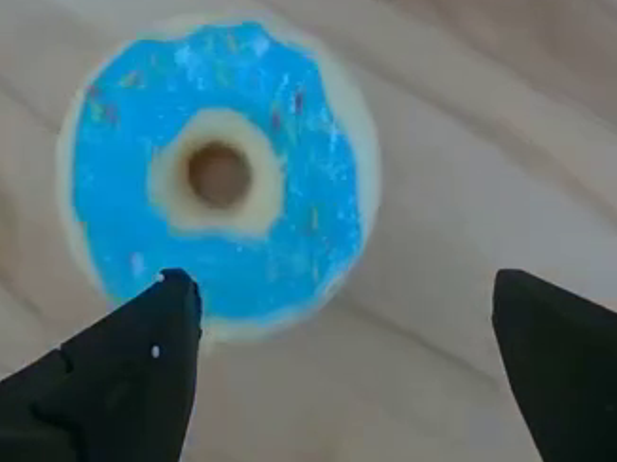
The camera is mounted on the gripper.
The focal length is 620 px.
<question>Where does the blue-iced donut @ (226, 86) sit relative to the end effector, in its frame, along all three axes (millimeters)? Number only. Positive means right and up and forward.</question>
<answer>[-25, 27, 50]</answer>
